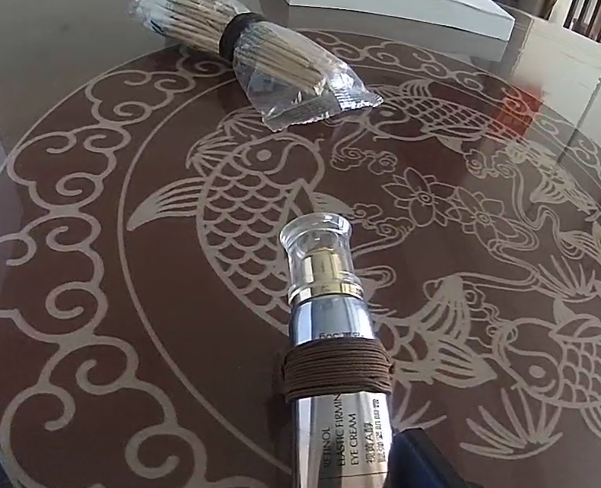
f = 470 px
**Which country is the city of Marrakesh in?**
Morocco

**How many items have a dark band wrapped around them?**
Two

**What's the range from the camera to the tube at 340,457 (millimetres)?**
about 96 mm

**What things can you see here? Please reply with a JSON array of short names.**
["patterned brown table", "silver eye cream bottle", "clear plastic bag of thin sticks", "dark elastic bands", "white flat object at the back"]

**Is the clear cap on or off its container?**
On

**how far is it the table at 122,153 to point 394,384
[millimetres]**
about 135 mm

